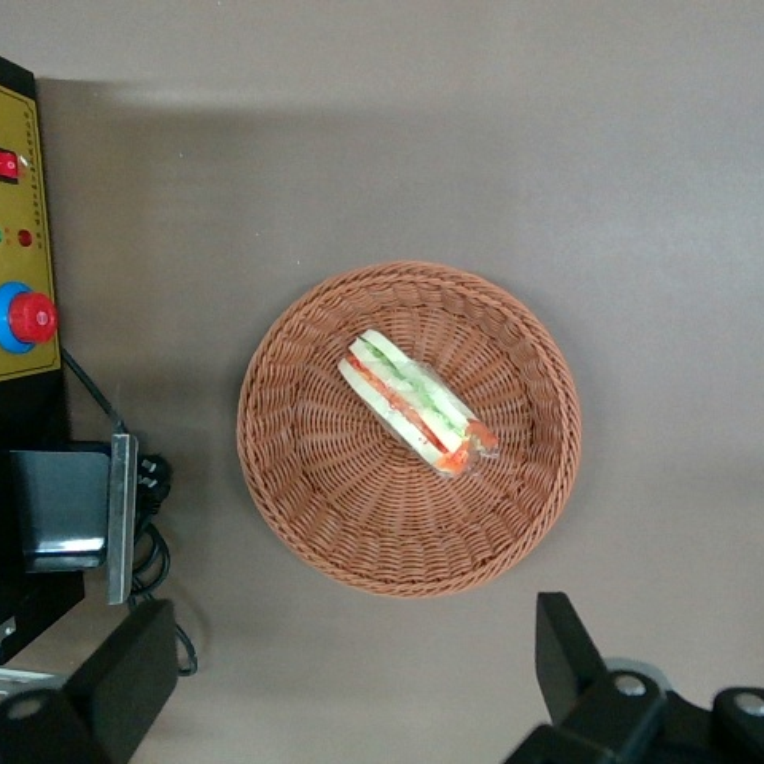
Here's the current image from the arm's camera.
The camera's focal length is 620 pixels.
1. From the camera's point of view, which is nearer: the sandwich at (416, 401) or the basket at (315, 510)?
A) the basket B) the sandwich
B)
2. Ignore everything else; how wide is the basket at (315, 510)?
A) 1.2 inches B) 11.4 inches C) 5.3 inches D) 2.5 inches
B)
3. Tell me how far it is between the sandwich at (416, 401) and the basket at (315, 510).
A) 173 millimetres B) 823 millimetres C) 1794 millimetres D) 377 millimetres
A)
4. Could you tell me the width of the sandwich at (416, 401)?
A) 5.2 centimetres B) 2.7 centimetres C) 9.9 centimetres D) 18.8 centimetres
A)
